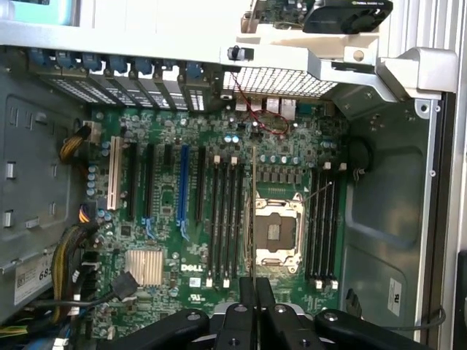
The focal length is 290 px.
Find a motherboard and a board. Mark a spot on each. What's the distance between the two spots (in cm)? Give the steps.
Motherboard: at (180, 181), depth ≈ 35.0 cm
Board: at (311, 144), depth ≈ 36.8 cm
Gap in the image plane ≈ 17.2 cm
Depth gap = 36.8 - 35.0 = 1.8 cm
Straight-line distance = √(gap in the image plane² + depth gap²) = √(17.2² + 1.8²) = 17.3 cm
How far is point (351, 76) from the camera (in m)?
0.230
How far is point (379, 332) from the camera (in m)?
0.091
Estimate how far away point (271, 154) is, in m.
0.364
